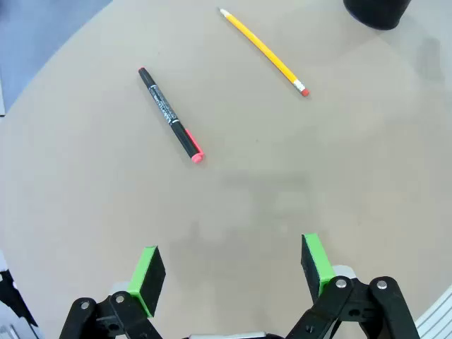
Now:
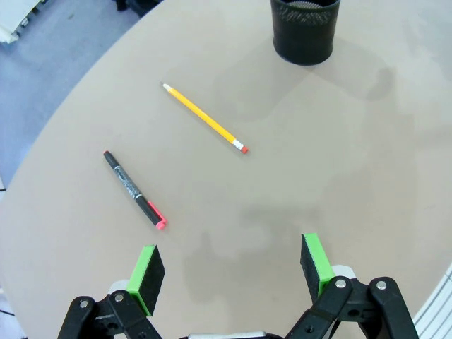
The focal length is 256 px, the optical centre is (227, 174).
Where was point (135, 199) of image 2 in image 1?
[171, 124]
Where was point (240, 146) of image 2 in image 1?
[301, 87]
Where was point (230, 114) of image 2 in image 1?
[293, 54]
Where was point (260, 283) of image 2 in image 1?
[299, 239]
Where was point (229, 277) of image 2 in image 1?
[267, 228]
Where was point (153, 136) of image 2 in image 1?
[202, 60]
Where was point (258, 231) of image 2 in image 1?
[307, 181]
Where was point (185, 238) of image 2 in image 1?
[223, 176]
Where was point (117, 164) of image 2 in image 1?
[153, 83]
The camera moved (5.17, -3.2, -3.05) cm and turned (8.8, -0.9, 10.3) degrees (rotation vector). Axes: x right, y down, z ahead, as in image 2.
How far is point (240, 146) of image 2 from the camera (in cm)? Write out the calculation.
Same point in image 1: (301, 87)
Lens distortion: too large to triangulate
Depth by eye ~ 28.7 cm
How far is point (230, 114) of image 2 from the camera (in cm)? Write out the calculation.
Same point in image 1: (293, 54)
Lens distortion: too large to triangulate
Depth by eye ~ 30.5 cm
